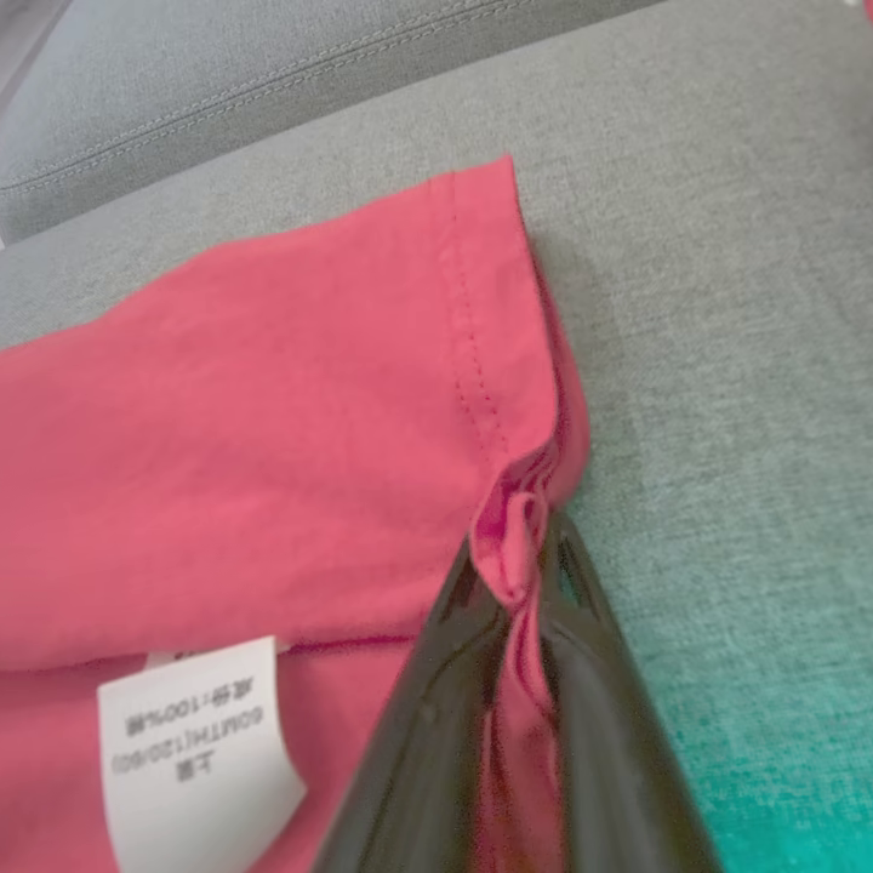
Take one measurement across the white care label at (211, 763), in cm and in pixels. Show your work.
Actual size ≈ 2.5 cm
Edge pixels: (103, 785), (287, 748)
Apparent size = sqrt((287 - 103)^2 + (785 - 748)^2) = 188 px
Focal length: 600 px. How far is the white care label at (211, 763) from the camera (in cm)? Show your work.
Distance = focal length * actual size / apparent size = 600 * 2.5 / 188 = 8.0 cm
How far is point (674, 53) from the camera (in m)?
0.175
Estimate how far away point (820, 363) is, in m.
0.106
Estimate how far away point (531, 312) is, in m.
0.108
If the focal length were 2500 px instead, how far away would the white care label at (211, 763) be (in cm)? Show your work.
Distance = focal length * actual size / apparent size = 2500 * 2.5 / 188 = 33.2 cm
